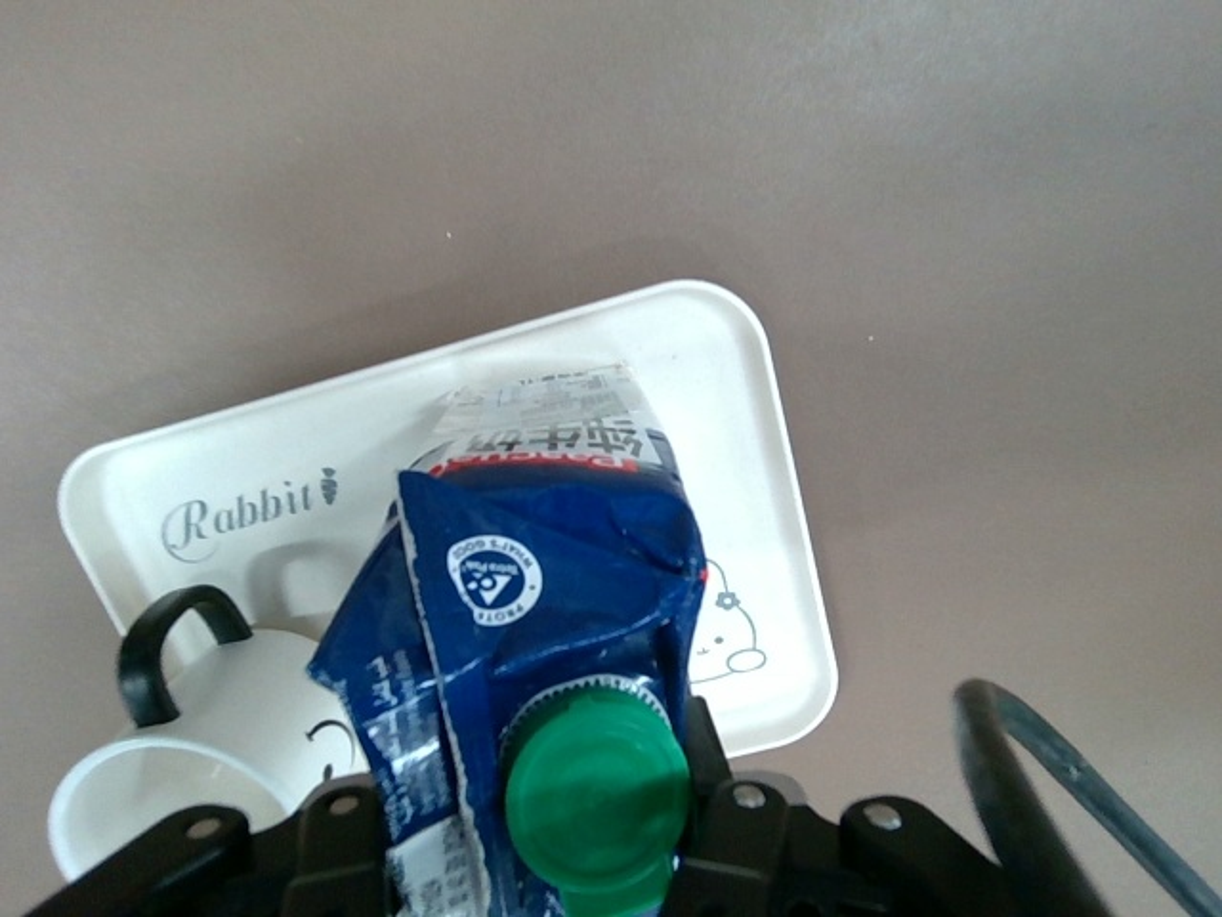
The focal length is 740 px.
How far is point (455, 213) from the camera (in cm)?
28.7
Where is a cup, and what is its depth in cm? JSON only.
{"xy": [243, 734], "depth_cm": 26.5}
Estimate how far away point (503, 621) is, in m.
0.123
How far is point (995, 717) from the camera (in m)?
0.145
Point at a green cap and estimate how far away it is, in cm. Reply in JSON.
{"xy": [600, 784], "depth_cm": 11.5}
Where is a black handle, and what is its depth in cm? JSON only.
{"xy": [142, 679], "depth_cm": 26.3}
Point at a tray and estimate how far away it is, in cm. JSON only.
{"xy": [260, 497], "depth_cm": 31.8}
